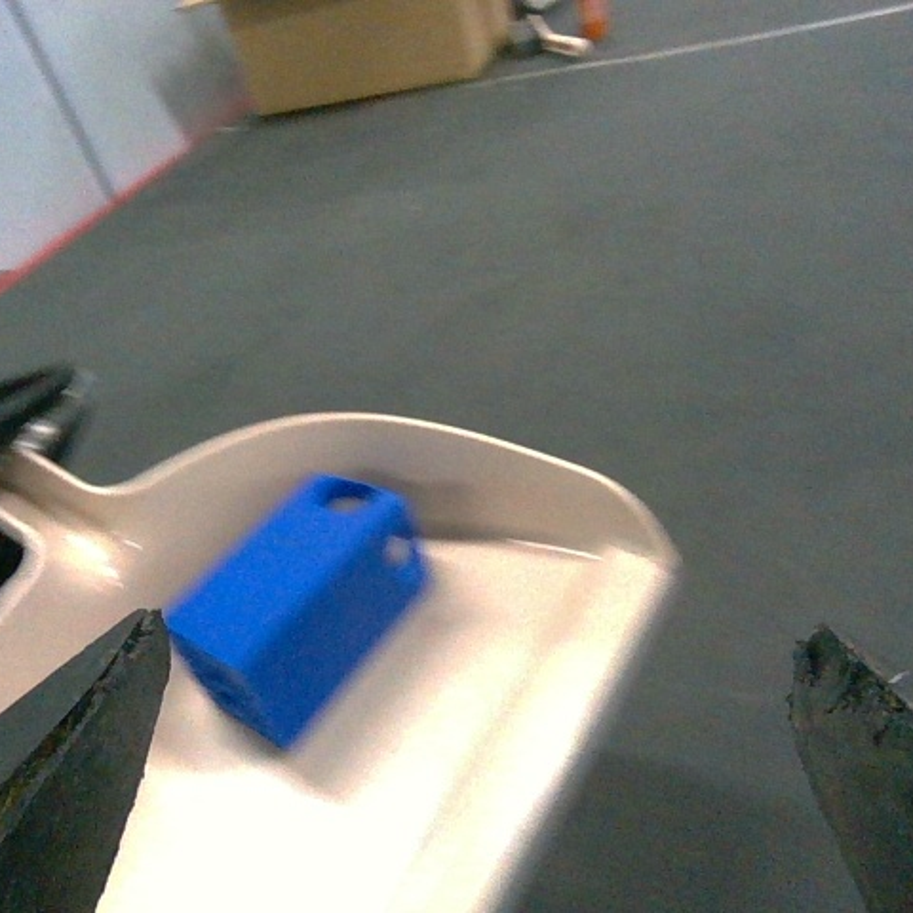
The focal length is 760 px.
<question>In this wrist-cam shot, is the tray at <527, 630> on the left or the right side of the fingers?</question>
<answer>right</answer>
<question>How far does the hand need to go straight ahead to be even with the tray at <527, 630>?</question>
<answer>11.6 cm</answer>
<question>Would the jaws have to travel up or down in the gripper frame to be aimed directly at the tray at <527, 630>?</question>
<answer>down</answer>
